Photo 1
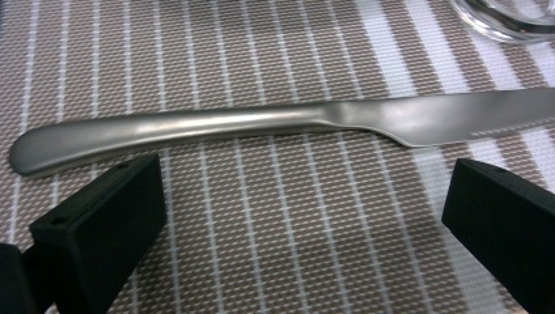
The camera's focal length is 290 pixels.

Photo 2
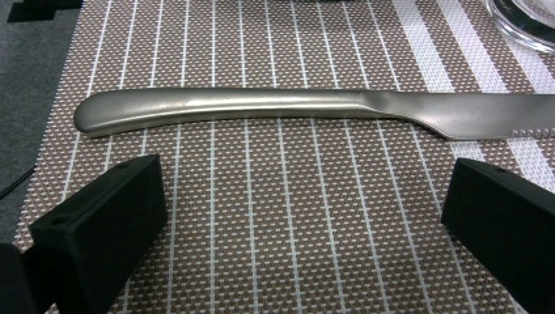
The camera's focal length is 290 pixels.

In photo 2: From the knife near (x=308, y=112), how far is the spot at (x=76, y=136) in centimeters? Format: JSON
{"answer_cm": 8.8}
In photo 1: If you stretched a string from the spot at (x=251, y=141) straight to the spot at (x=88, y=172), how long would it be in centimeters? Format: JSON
{"answer_cm": 5.9}
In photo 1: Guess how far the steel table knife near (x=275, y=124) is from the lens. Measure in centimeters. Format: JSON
{"answer_cm": 10.3}
